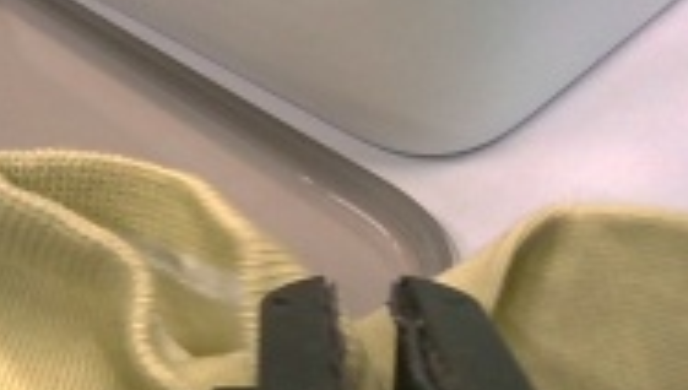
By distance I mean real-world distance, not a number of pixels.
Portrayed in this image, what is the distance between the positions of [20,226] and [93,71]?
0.180 m

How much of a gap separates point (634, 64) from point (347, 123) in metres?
0.083

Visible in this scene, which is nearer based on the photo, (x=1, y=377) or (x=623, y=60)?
(x=1, y=377)

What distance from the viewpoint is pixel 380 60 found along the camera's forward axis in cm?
19.4

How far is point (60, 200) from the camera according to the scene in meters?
0.098

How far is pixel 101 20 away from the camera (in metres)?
0.280

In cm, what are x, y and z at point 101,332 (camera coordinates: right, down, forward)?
(-3.1, 1.7, 9.8)

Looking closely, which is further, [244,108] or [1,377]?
[244,108]

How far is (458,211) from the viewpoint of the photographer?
0.655 ft

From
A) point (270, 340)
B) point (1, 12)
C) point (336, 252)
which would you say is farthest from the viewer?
point (1, 12)

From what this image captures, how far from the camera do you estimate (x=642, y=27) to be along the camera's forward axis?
0.246 metres

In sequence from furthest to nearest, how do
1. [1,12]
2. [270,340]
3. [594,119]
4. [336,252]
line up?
[1,12]
[594,119]
[336,252]
[270,340]

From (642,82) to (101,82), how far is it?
162 millimetres

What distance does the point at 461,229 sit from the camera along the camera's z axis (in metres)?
0.195

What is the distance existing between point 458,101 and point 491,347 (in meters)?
0.119

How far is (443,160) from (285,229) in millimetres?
46

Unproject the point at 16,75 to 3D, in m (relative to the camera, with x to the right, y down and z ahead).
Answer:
(-0.110, -0.040, 0.269)

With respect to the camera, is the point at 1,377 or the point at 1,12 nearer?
the point at 1,377

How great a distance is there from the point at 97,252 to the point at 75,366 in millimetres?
16

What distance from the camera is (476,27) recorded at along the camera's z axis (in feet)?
0.600

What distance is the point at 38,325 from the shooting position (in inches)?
3.90

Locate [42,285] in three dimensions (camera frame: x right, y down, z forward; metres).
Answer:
(-0.038, 0.011, 0.098)

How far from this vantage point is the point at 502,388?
78 mm
